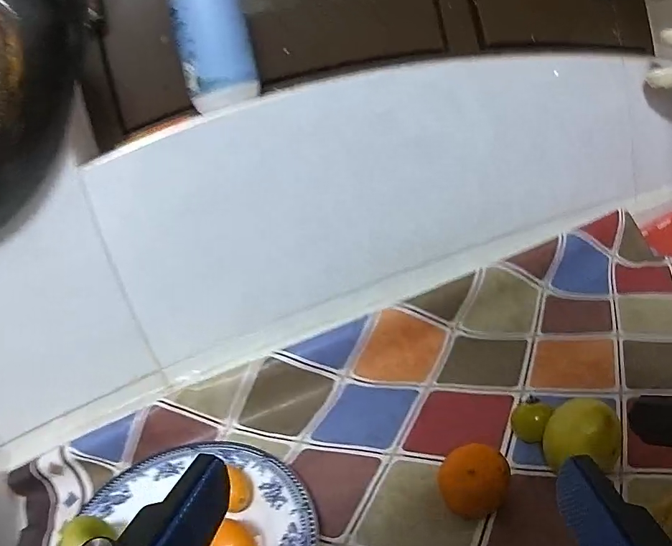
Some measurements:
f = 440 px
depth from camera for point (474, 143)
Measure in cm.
39.3
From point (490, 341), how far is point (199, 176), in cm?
28.1
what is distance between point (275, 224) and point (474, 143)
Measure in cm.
19.9
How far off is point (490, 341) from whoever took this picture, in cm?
36.9
